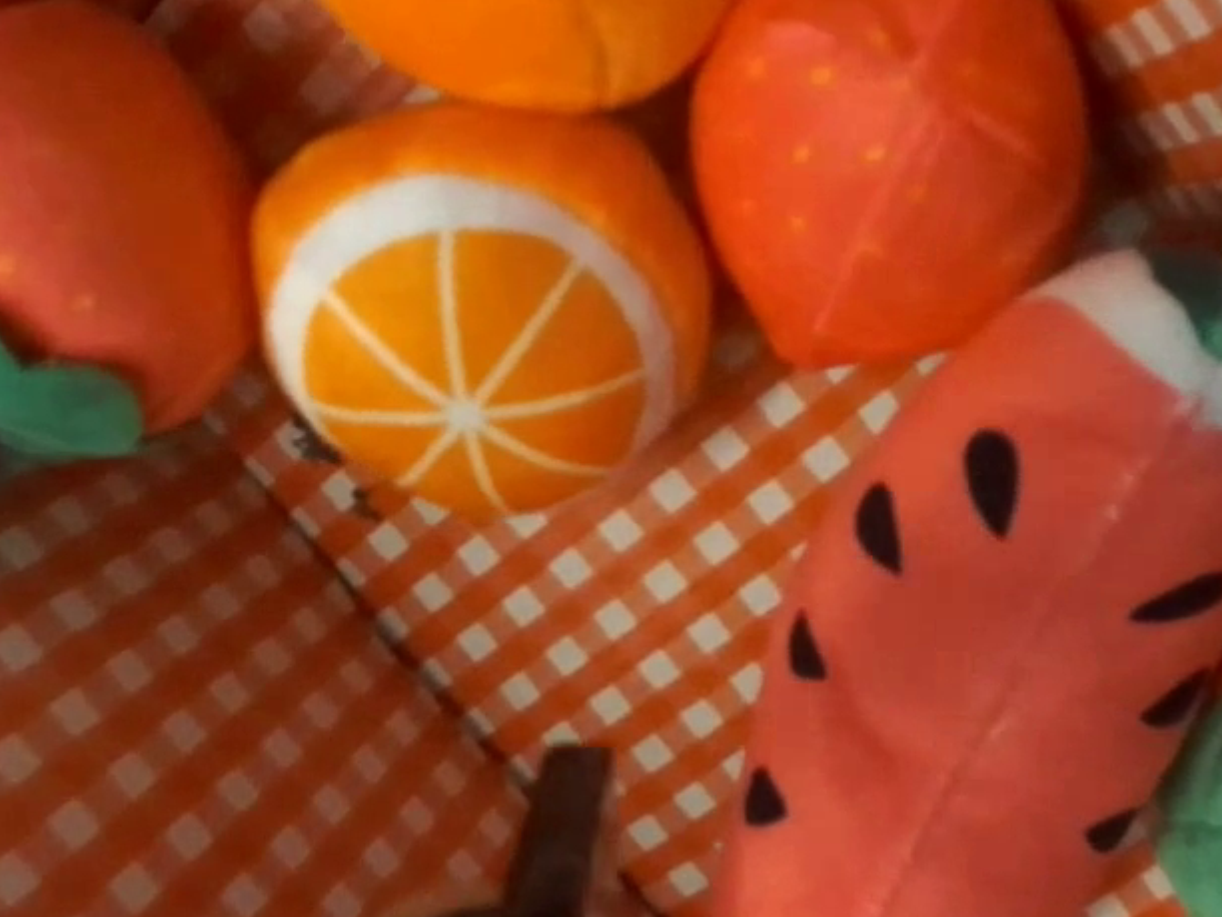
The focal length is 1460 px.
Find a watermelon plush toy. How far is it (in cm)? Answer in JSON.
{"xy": [1055, 530], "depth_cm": 15.7}
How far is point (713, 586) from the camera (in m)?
0.23
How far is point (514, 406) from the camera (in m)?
0.17
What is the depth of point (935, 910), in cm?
18.6
